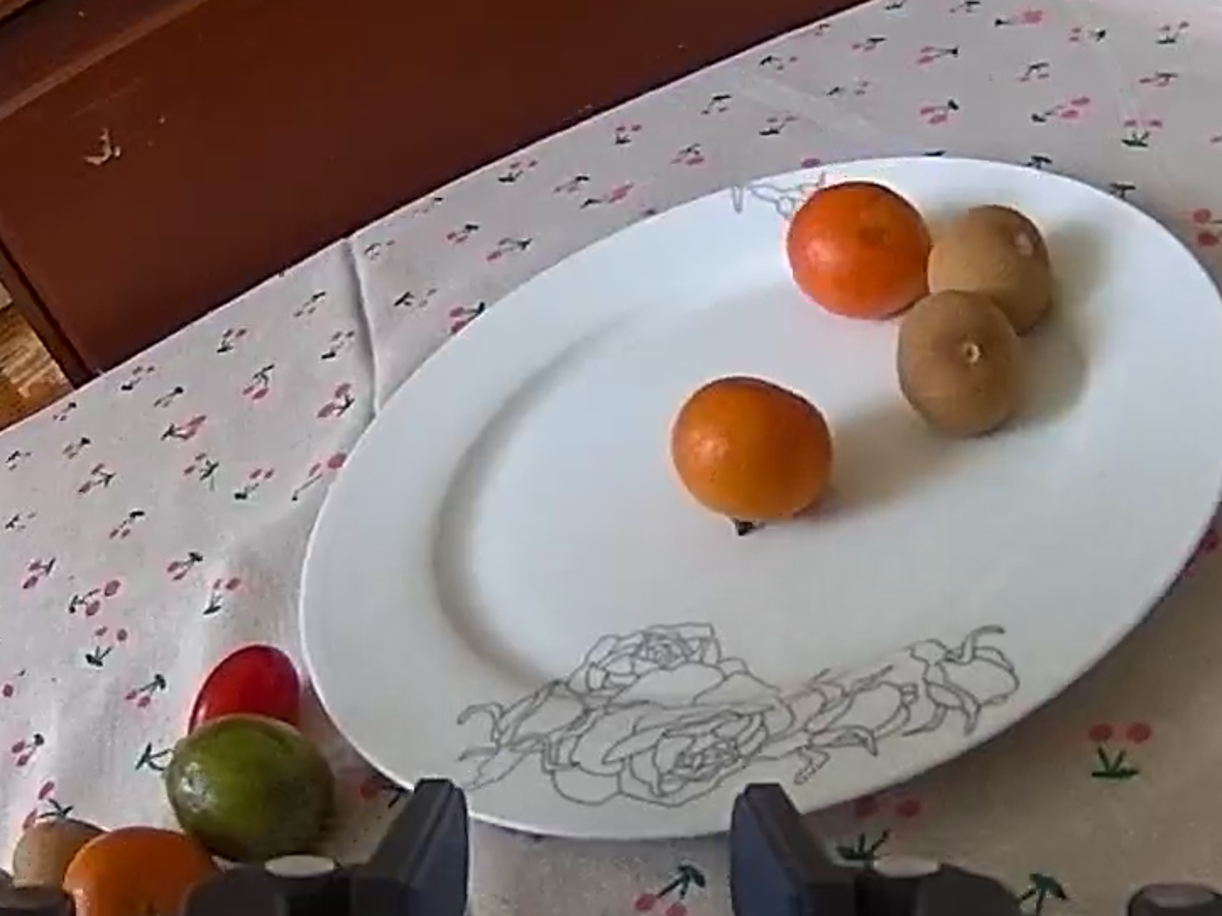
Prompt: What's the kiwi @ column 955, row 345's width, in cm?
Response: 2.4 cm wide.

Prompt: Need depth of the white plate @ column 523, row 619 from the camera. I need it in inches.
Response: I'd estimate 10.1 in.

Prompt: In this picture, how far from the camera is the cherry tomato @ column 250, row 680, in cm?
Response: 25.9 cm from the camera.

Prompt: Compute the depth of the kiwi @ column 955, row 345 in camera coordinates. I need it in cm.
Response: Approximately 23.2 cm.

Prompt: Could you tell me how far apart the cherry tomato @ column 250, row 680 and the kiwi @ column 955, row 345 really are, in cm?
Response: Somewhere around 15.9 cm.

